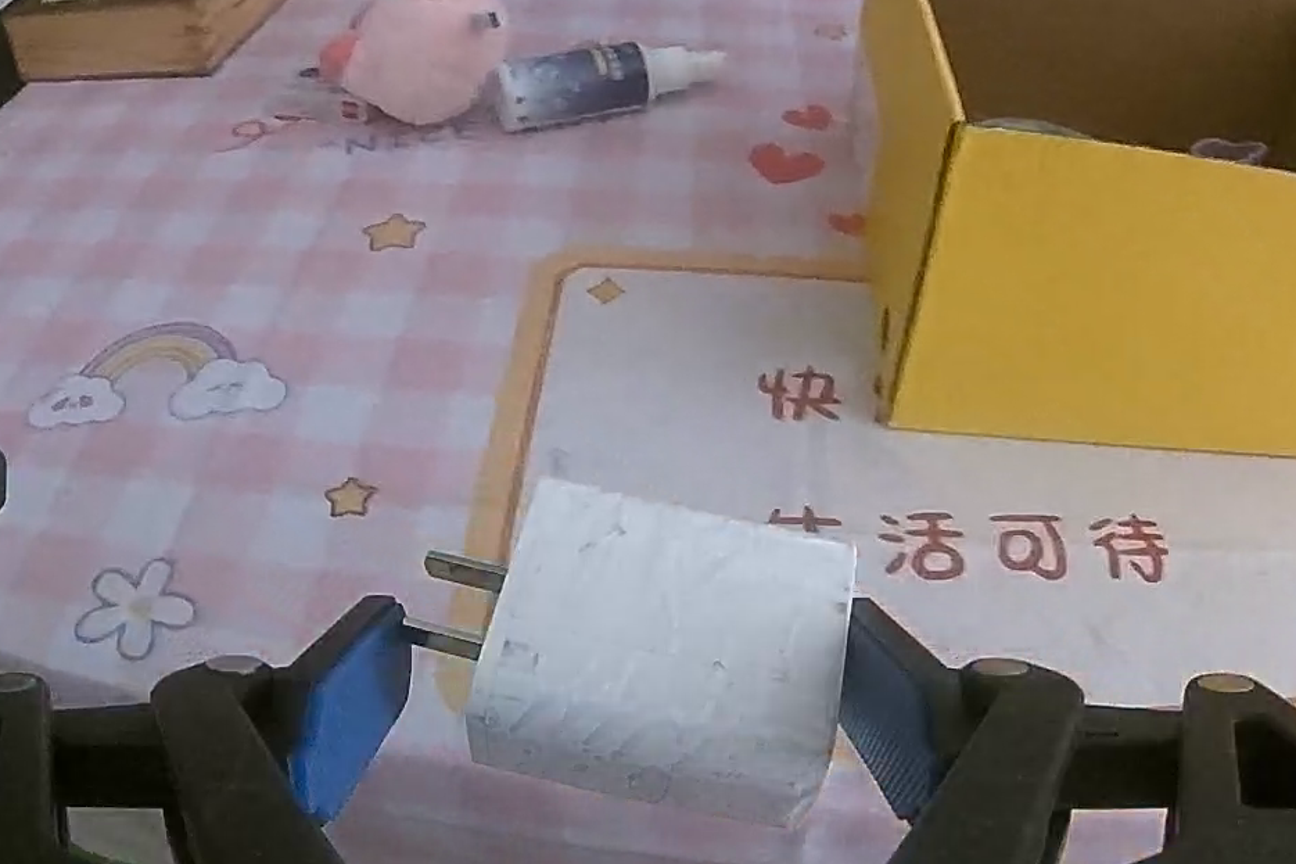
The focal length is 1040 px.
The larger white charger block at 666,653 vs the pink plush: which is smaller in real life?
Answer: larger white charger block
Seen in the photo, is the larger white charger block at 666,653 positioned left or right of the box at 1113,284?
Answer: left
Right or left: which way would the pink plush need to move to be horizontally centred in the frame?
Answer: right
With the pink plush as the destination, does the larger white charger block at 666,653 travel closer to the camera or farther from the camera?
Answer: farther
